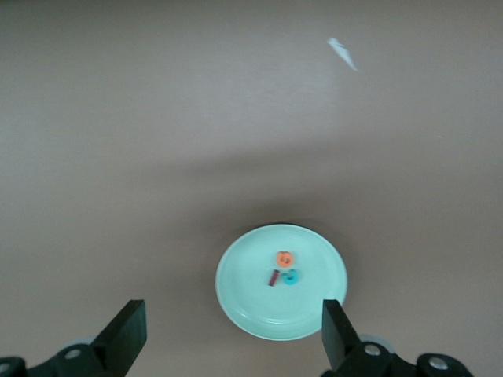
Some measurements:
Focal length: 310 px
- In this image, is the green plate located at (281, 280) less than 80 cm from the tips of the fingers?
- Yes.
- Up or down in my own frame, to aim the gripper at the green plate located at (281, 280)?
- Down.
